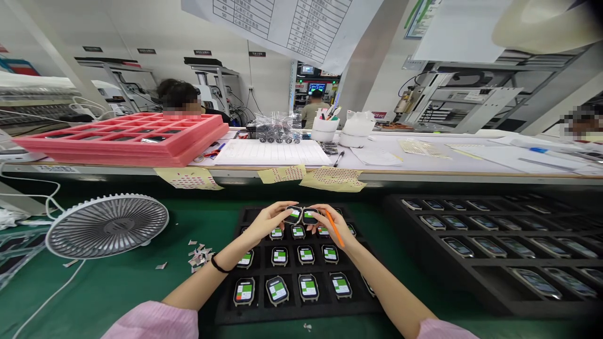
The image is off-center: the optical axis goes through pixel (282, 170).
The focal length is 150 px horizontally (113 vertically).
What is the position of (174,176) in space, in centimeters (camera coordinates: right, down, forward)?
(-29.2, 2.1, 40.6)

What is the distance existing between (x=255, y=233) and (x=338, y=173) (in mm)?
271

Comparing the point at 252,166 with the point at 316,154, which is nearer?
the point at 252,166

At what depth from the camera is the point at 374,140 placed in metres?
0.606

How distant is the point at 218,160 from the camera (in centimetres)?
39.0

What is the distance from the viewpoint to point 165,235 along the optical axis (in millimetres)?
440

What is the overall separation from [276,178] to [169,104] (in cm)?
90.2

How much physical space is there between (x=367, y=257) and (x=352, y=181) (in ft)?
0.744

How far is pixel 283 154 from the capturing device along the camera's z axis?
0.435 metres

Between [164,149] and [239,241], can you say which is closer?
[239,241]

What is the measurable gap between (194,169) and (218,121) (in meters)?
0.308

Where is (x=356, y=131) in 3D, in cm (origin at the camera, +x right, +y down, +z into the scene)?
(24.0, -17.0, 48.6)

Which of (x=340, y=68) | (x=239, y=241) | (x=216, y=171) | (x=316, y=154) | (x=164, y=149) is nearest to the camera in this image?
(x=340, y=68)

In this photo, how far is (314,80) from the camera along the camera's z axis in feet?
7.736

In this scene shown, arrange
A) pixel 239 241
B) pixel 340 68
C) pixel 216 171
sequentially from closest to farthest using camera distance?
pixel 340 68
pixel 239 241
pixel 216 171

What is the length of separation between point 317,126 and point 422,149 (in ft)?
1.301

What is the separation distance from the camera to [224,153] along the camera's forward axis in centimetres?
43.0

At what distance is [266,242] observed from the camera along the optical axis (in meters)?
0.392

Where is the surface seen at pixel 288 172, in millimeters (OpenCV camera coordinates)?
(15, 6, 390)

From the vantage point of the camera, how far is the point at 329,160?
413mm

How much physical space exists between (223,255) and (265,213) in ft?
0.384

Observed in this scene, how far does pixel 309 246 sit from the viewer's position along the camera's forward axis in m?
0.388
